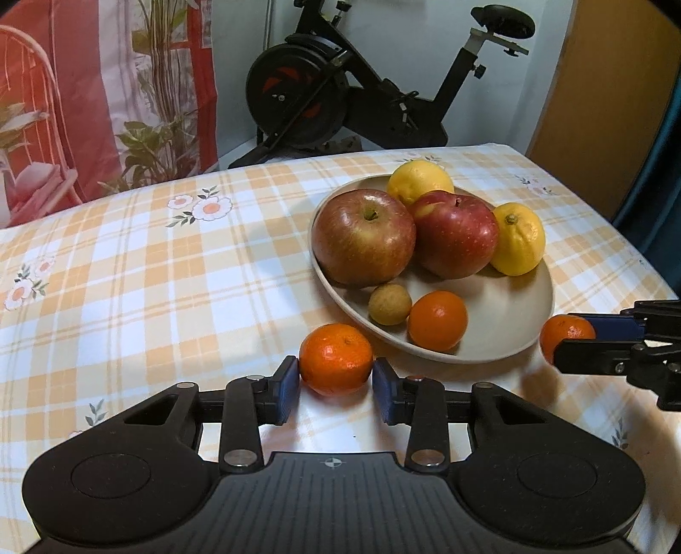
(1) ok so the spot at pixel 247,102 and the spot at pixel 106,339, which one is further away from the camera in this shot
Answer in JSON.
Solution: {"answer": "spot at pixel 247,102"}
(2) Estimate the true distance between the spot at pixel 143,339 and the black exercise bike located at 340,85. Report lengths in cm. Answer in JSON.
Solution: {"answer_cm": 114.8}
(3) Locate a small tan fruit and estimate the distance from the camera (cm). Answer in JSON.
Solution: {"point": [390, 304], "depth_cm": 18.4}
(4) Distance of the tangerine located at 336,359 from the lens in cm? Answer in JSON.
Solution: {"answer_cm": 14.9}
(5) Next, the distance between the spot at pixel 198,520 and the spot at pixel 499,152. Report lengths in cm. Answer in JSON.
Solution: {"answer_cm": 58.3}
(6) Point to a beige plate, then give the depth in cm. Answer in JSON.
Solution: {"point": [502, 336], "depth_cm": 19.5}
